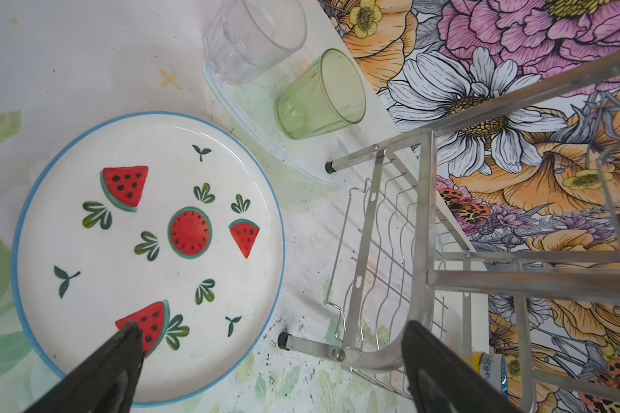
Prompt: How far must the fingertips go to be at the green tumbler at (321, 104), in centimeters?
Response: 23.8 cm away.

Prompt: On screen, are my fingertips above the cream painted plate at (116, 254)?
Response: No.

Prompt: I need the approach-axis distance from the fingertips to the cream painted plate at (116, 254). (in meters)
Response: 0.090 m forward.

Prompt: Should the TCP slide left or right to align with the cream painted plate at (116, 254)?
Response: Left, I think.

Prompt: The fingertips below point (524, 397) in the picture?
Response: No.

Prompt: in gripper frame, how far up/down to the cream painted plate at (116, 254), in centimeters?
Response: The gripper should go 3.8 cm down.

